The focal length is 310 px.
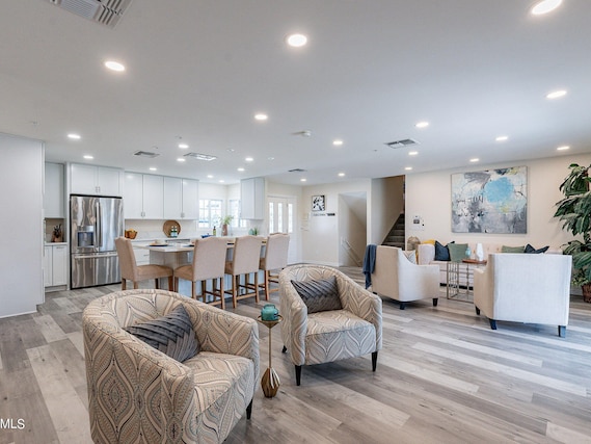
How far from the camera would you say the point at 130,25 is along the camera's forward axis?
1.87 metres

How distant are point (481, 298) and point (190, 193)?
264 inches

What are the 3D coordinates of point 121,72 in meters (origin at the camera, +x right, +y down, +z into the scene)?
(-1.41, -1.21, 2.45)

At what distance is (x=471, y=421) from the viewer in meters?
2.02

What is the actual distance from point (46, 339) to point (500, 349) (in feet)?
15.6

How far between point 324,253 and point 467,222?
4034 mm

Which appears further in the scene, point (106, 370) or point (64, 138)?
point (64, 138)

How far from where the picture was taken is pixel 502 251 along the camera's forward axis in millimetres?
5946

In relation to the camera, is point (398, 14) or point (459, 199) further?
point (459, 199)

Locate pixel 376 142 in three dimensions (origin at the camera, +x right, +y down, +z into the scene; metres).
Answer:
(1.20, -1.18, 4.69)

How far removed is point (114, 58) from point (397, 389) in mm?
3256

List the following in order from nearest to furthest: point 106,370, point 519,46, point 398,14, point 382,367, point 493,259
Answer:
point 106,370, point 398,14, point 519,46, point 382,367, point 493,259

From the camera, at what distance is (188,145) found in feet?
15.4

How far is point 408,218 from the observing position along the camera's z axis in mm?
7638

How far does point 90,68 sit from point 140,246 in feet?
9.22

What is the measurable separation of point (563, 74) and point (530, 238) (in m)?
4.36

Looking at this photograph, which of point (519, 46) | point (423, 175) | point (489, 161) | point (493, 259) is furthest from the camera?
point (423, 175)

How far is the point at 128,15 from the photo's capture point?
178cm

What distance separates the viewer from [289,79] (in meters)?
2.62

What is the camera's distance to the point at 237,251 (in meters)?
4.65

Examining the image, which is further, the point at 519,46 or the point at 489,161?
the point at 489,161

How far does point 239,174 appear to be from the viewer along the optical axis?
24.4 feet

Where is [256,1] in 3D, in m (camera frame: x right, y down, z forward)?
(-0.22, -1.21, 1.70)
